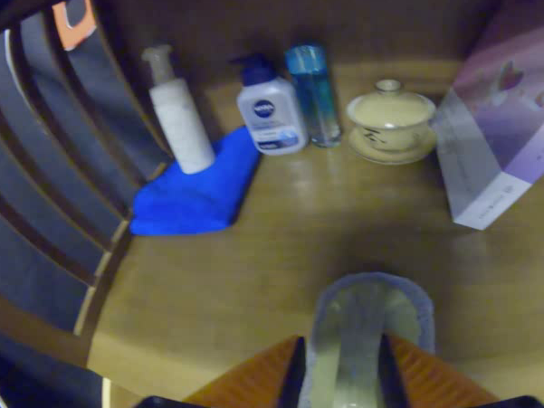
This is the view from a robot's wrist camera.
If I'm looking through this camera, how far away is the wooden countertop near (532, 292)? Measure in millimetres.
125
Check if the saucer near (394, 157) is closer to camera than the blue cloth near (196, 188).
yes
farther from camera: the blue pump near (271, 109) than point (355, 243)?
yes
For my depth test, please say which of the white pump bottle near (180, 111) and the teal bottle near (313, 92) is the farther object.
white pump bottle
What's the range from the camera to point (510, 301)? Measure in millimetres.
129
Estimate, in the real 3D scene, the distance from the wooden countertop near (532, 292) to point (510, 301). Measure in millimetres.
20
